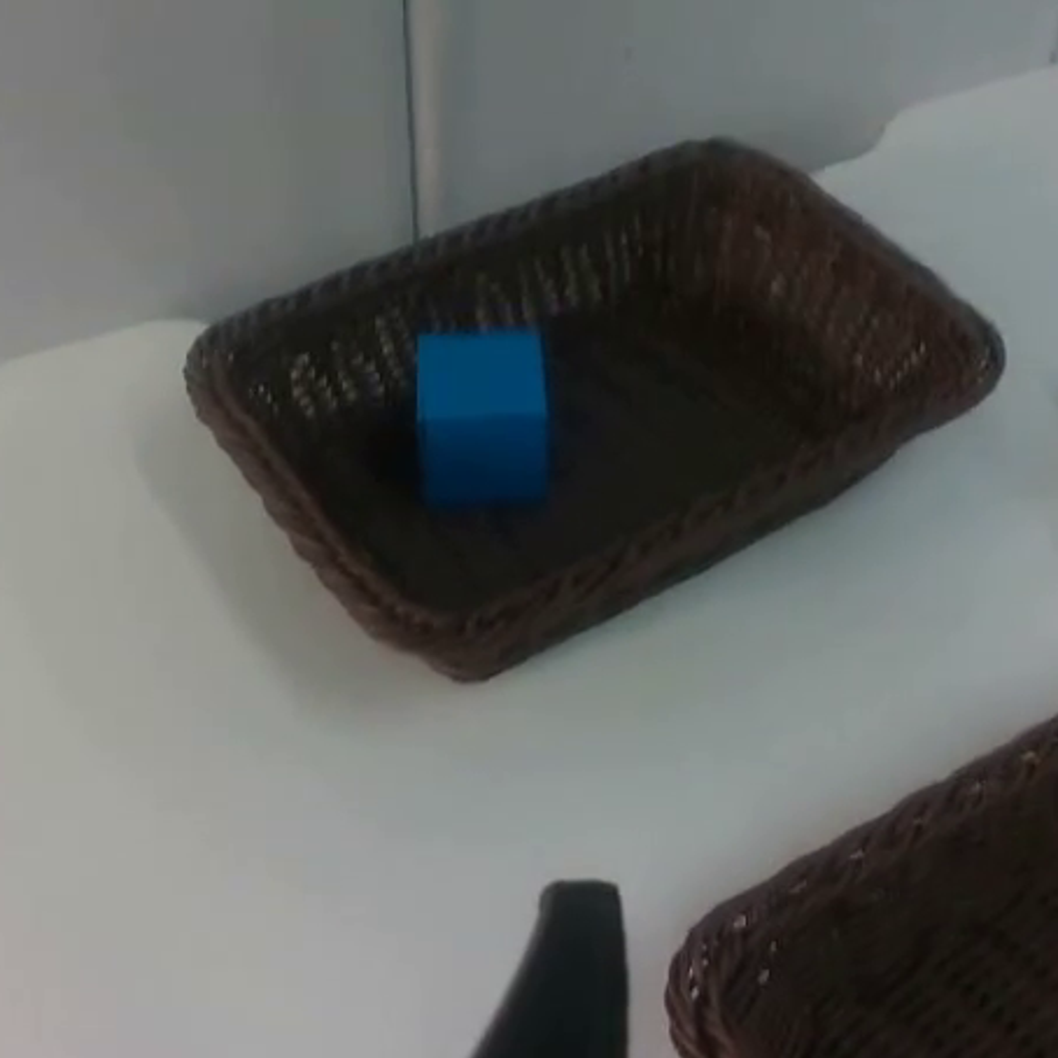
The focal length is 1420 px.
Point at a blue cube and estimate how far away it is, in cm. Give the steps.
Position in the image: (483, 415)
Endpoints: (476, 332), (489, 507)
Apparent size = sqrt((489 - 476)^2 + (507 - 332)^2) = 175 px
True size ≈ 7.0 cm
Depth = focal length * true size / apparent size = 1420 * 7.0 / 175 = 56.8 cm
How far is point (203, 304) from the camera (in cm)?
67.6
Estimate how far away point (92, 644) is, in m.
0.556
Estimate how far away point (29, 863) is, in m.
0.496
